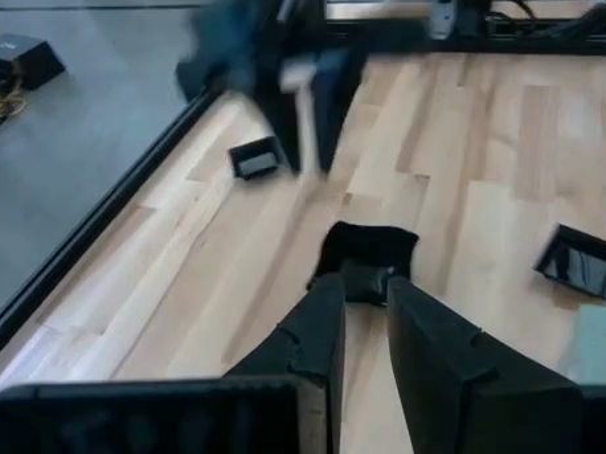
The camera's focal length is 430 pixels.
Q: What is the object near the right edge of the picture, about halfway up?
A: A small black open tray or box
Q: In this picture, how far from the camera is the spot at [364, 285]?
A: 398 mm.
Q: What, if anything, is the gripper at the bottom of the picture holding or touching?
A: Its fingertips are at a black object on the table, but it's unclear whether they are touching or gripping it.
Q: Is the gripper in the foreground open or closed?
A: It is partly open, with a narrow gap between its fingers.
